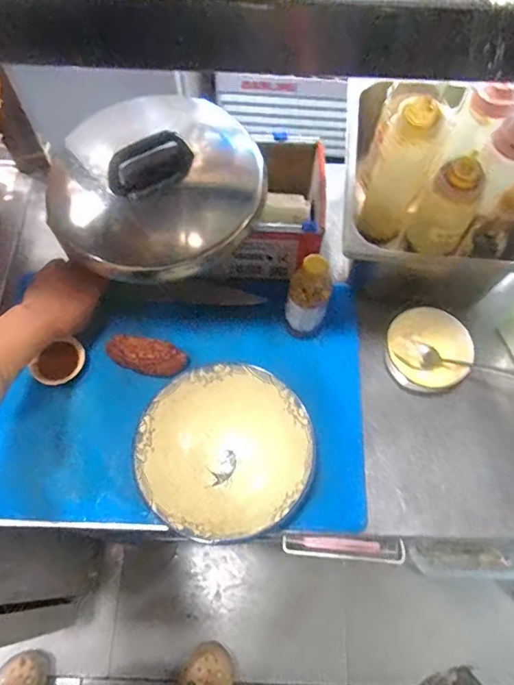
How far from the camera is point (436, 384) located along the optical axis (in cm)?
67.8

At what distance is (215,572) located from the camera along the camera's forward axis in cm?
133.5

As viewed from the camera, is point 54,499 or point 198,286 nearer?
point 54,499

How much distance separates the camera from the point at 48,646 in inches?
50.39

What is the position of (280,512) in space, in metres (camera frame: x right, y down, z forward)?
(0.025, 0.183, 0.550)

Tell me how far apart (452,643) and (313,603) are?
353 millimetres

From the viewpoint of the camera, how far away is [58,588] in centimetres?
112.1

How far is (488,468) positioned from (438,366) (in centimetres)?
14.6

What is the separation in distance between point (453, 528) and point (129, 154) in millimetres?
610

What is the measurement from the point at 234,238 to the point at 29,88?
1.317 feet

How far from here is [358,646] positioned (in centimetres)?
132.5

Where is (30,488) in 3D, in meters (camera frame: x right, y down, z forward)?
(-0.278, 0.179, 0.627)

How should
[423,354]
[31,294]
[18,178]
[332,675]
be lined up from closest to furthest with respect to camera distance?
1. [31,294]
2. [423,354]
3. [18,178]
4. [332,675]

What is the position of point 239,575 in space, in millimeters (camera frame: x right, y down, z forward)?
(-46, 609, 1331)

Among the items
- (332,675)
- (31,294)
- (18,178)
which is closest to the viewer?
(31,294)

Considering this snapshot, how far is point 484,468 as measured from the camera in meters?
0.671

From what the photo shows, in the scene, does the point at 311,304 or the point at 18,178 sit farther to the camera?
the point at 18,178

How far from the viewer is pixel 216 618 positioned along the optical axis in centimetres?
129.9

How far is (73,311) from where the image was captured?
0.625m

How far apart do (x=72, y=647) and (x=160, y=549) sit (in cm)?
30.7

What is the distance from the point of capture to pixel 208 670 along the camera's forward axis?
1.203m

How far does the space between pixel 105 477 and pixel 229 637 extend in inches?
34.34
